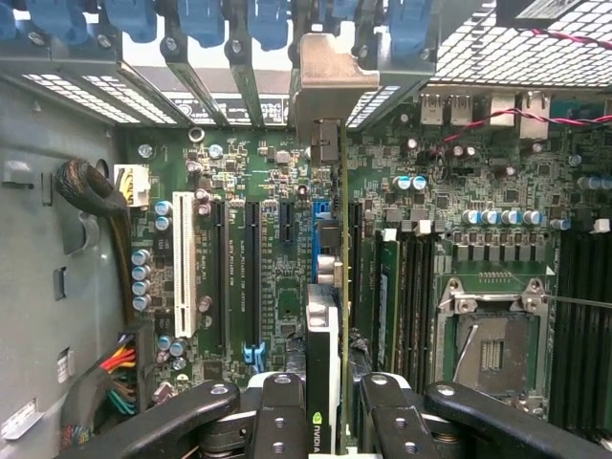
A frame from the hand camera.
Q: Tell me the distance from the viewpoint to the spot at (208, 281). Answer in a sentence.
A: That's 23.3 centimetres.
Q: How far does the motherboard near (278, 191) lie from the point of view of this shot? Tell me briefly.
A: 23.2 centimetres, roughly.
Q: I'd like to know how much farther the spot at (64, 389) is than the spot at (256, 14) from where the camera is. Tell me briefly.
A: by 6.7 centimetres
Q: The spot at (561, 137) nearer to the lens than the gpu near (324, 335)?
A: no
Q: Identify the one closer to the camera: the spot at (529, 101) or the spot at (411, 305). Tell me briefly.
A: Closer: the spot at (529, 101)
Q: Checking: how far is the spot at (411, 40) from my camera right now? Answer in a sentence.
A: I'd say 11.3 centimetres.
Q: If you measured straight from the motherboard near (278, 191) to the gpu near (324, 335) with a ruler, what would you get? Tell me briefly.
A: 12.5 centimetres or so.
